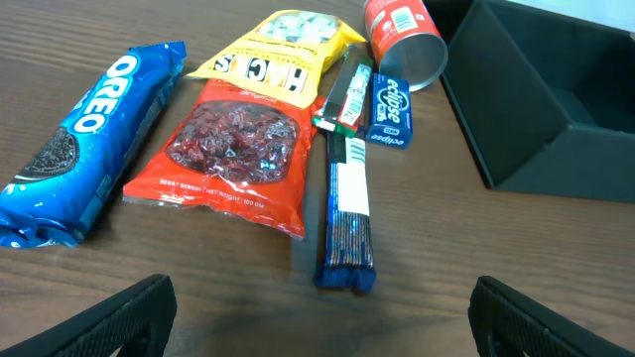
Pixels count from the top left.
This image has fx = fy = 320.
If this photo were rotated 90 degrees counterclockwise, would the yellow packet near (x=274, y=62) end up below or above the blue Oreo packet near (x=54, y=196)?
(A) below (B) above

B

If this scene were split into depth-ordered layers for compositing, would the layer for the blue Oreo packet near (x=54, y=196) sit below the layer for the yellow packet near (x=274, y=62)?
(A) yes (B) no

B

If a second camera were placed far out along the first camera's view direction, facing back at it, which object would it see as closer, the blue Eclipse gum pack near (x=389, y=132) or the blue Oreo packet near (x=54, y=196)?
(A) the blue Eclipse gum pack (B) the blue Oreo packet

A

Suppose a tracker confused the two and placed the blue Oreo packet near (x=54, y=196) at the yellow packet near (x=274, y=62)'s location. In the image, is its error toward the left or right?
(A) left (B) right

B

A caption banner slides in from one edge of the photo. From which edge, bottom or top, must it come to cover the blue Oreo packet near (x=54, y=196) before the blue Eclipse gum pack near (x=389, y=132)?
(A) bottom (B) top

A

